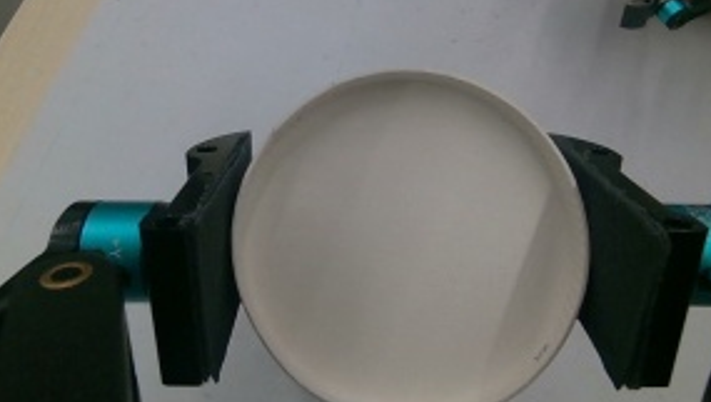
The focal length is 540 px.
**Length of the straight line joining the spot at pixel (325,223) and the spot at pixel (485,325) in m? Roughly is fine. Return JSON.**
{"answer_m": 0.03}

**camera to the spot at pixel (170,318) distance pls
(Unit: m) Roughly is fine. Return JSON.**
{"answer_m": 0.08}

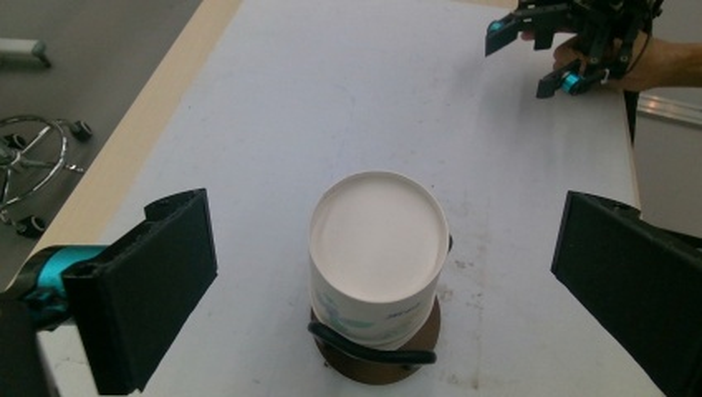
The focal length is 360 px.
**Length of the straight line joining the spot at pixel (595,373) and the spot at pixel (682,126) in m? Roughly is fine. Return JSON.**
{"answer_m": 1.20}

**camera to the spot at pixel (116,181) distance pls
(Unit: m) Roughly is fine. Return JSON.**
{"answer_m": 0.39}

